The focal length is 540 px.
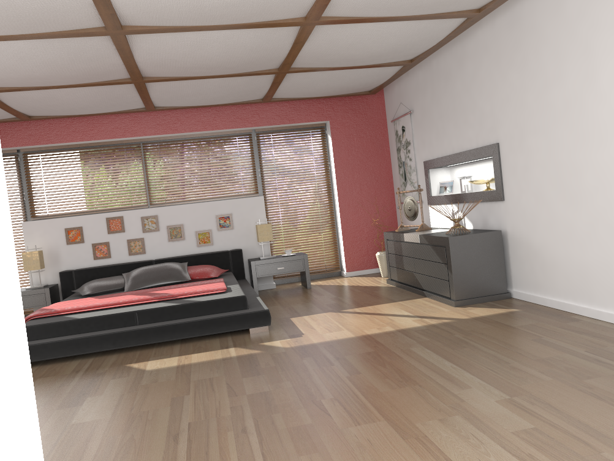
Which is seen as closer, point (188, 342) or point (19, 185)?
point (188, 342)

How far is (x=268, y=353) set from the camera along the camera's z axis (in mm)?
3868

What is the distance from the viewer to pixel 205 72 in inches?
197

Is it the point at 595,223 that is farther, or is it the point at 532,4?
the point at 532,4

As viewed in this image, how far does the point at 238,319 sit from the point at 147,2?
2472 millimetres

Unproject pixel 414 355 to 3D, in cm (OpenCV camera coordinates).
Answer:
(68, 79, 343)

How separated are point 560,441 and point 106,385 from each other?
269 cm

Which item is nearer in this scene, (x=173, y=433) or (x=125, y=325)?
(x=173, y=433)

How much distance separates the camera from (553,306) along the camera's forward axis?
14.0ft

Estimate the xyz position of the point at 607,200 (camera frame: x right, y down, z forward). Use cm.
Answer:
(198, -20, 358)

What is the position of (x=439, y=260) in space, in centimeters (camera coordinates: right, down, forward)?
(120, 28, 494)

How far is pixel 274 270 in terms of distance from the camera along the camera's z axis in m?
6.58

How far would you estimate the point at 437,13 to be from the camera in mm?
4191

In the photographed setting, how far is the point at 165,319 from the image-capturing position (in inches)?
179

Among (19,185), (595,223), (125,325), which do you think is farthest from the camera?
(19,185)

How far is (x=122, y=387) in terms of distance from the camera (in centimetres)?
345

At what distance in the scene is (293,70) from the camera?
5.41 meters

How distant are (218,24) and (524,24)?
92.3 inches

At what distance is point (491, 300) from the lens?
15.6ft

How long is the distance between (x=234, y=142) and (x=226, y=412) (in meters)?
4.93

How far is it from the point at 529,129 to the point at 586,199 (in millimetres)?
806

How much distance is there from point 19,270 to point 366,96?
496 centimetres

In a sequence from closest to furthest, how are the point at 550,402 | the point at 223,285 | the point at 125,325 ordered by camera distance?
the point at 550,402
the point at 125,325
the point at 223,285
